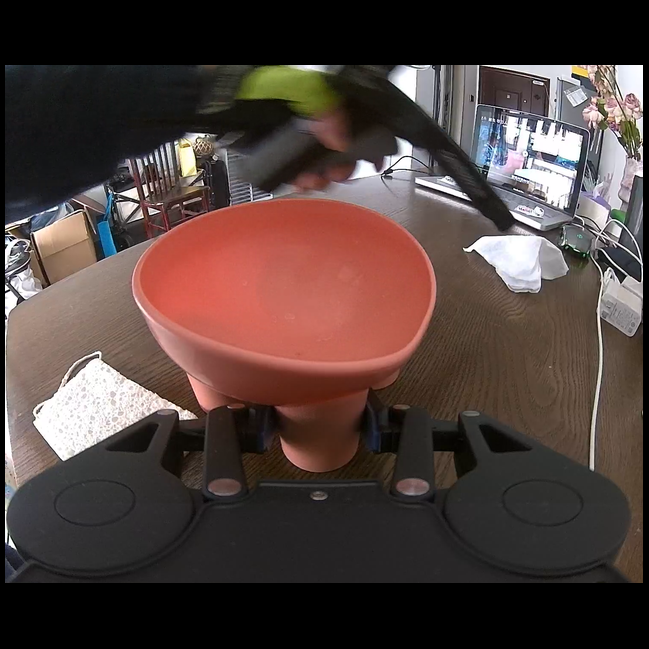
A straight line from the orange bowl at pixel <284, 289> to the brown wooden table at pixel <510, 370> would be 15.5 cm long.
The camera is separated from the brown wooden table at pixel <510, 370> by 18.5 cm.
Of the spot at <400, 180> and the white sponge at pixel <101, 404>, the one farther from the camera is the spot at <400, 180>.
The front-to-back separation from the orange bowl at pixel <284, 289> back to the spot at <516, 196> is 43.5 cm.
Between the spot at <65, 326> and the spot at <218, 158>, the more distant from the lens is the spot at <218, 158>.
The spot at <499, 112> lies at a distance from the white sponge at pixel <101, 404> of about 90.7 cm.
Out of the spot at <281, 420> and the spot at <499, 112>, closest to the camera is the spot at <281, 420>.
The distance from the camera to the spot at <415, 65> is 84.7 cm.
